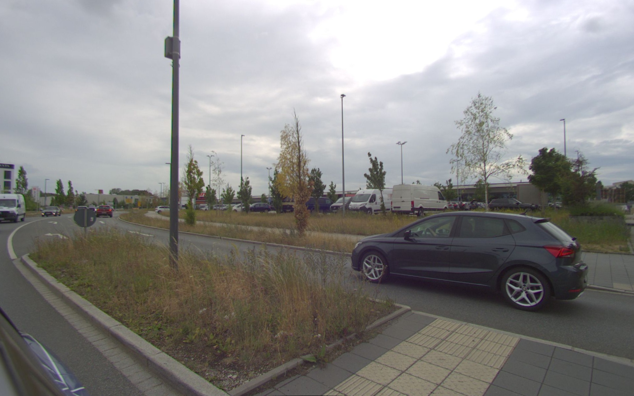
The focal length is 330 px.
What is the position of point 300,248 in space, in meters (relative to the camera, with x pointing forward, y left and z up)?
(11.91, 0.42, -1.81)

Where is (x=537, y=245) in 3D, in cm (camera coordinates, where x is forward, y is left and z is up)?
(478, -326, -68)

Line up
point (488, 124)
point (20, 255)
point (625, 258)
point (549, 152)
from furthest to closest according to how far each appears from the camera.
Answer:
point (549, 152) > point (488, 124) > point (20, 255) > point (625, 258)

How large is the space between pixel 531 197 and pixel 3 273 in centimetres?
4274

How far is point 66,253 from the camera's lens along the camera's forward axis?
8.72 m

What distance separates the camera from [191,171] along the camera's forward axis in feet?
71.6

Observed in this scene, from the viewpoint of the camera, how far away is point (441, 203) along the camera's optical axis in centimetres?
2783

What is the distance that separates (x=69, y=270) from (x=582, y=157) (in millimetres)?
24662

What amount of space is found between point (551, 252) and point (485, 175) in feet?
39.7

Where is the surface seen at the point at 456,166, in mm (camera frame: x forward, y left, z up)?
(17041, -7491, 1544)

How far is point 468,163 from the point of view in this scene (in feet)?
53.2

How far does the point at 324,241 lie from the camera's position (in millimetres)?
12951

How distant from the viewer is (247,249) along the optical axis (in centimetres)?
1185

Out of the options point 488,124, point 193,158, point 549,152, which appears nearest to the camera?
point 488,124

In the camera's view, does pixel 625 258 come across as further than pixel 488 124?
No

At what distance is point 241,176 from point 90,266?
38546 mm

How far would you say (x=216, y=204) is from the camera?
33911 mm

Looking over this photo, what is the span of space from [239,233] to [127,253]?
7.56 m

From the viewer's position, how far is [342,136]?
2915cm

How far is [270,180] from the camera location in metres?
36.4

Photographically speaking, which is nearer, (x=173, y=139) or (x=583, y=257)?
(x=583, y=257)

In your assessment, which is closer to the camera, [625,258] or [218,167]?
[625,258]

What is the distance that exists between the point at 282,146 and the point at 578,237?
2061 centimetres
